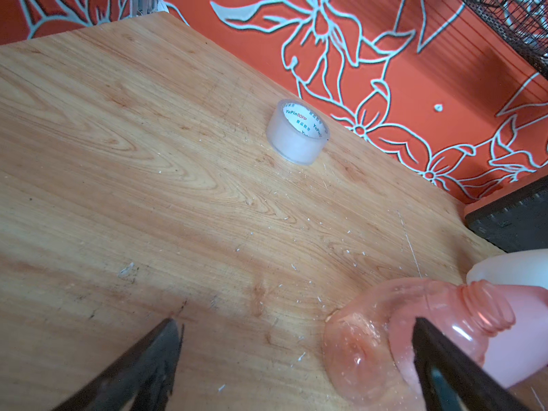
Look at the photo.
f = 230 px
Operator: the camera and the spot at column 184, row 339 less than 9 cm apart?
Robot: No
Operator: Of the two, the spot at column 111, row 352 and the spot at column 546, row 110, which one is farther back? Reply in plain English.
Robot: As for the spot at column 111, row 352 and the spot at column 546, row 110, the farther away is the spot at column 546, row 110.
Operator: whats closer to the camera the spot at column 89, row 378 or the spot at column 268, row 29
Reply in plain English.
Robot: Checking the spot at column 89, row 378 against the spot at column 268, row 29, the one with less depth is the spot at column 89, row 378.
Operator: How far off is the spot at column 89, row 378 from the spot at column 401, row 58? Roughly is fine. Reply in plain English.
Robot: Measured point to point, the spot at column 401, row 58 and the spot at column 89, row 378 are 58 cm apart.
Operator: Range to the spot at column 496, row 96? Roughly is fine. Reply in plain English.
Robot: Seen from the camera, the spot at column 496, row 96 lies at a depth of 43 cm.
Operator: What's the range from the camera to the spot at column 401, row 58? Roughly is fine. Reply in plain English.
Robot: Relative to the camera, the spot at column 401, row 58 sits at a depth of 43 cm.
